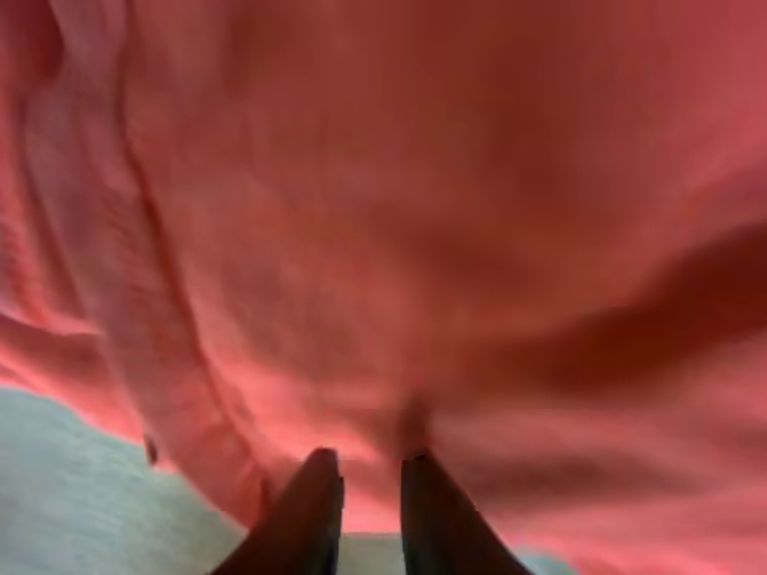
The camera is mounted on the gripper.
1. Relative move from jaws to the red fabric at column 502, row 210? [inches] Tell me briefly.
The fingertips need to go 0.7 inches to the right, 2.0 inches up and 0.1 inches back.
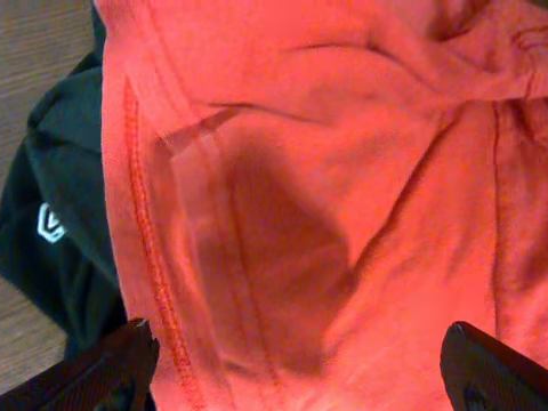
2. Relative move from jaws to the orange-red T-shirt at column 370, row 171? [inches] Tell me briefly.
The fingertips need to go 1.1 inches to the right, 0.9 inches up and 2.4 inches forward.
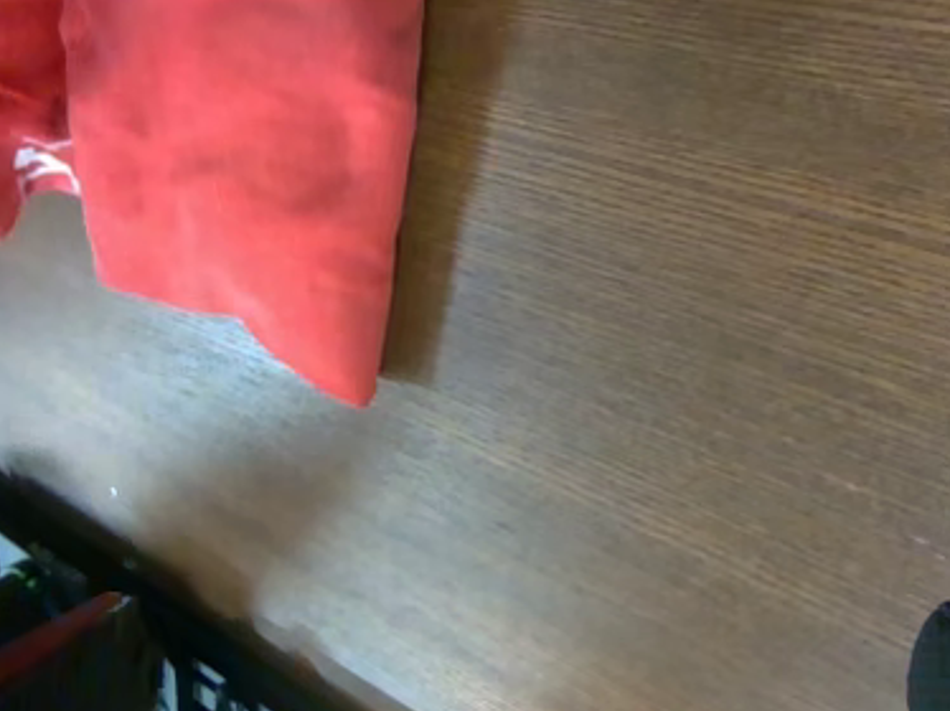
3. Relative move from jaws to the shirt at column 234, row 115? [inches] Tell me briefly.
The fingertips need to go 3.6 inches to the left, 1.2 inches up and 7.3 inches forward.
